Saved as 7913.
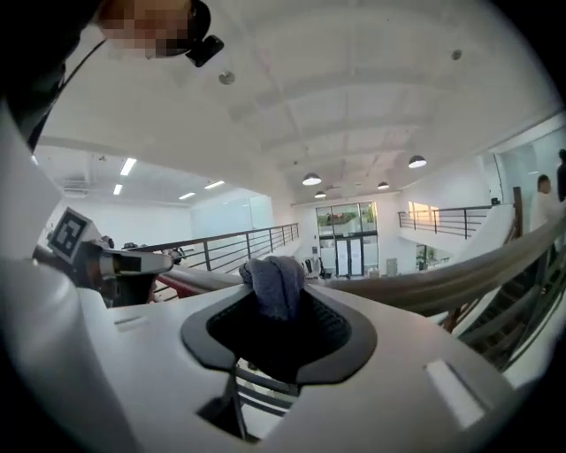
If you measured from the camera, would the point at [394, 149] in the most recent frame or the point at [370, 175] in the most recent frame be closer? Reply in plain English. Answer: Looks like the point at [394, 149] in the most recent frame.
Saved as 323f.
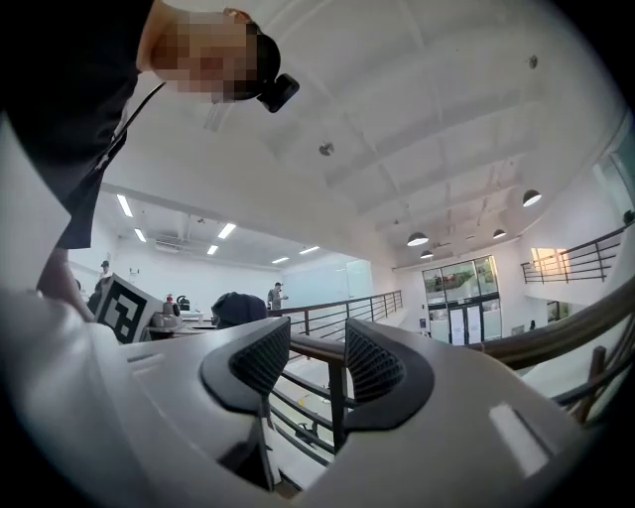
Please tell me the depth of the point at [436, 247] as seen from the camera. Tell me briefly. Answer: Roughly 5.13m.
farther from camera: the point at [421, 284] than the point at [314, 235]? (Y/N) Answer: Y
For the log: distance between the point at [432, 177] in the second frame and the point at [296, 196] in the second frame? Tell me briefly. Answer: About 3.25m, straight-line.
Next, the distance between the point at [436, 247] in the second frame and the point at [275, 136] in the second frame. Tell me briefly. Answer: I get 6.52m.
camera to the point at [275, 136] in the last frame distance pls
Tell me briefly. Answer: Maybe 2.02m.
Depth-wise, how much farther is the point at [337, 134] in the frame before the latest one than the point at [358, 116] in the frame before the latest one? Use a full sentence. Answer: The point at [337, 134] in the frame before the latest one is 0.54m farther back.
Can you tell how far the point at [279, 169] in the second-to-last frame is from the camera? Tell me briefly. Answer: Looks like 5.19m.
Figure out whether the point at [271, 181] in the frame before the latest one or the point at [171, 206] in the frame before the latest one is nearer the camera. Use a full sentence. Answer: It looks like the point at [271, 181] in the frame before the latest one is nearer.
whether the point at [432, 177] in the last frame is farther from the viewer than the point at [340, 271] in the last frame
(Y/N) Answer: N
